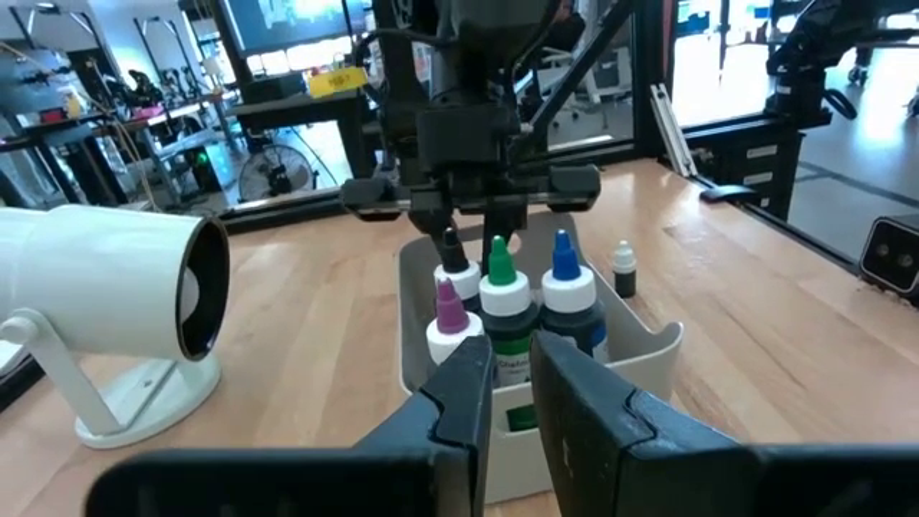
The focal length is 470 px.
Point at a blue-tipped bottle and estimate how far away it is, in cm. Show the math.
Location: (572, 315)
Edge pixels: (543, 300), (596, 295)
Apparent span = sqrt((596 - 543)^2 + (300 - 295)^2) = 53 px
Real span ≈ 2.7 cm
Depth = focal length * real span / apparent span = 470 * 2.7 / 53 = 23.9 cm
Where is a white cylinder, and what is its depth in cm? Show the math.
Location: (94, 260)
Edge pixels: (105, 352), (117, 210)
Apparent span = sqrt((117 - 105)^2 + (352 - 210)^2) = 143 px
Real span ≈ 9.6 cm
Depth = focal length * real span / apparent span = 470 * 9.6 / 143 = 31.6 cm
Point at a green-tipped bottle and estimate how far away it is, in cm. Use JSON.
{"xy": [509, 308], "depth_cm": 24.2}
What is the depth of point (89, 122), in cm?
343.9
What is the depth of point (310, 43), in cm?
125.8
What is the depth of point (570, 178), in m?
0.312
